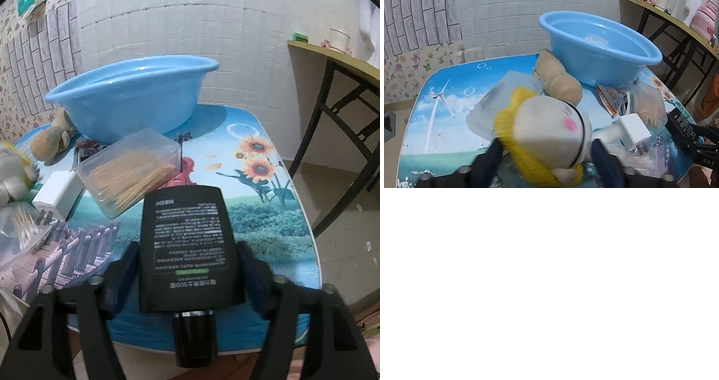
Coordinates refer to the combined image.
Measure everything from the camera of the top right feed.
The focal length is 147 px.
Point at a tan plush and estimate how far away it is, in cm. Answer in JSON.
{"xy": [557, 77], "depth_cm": 19.8}
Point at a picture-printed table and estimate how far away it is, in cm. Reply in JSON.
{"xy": [454, 94], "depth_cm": 21.9}
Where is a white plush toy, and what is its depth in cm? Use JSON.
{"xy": [545, 130], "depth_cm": 10.0}
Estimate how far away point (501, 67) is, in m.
0.279
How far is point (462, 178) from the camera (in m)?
0.060
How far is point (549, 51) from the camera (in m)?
0.237
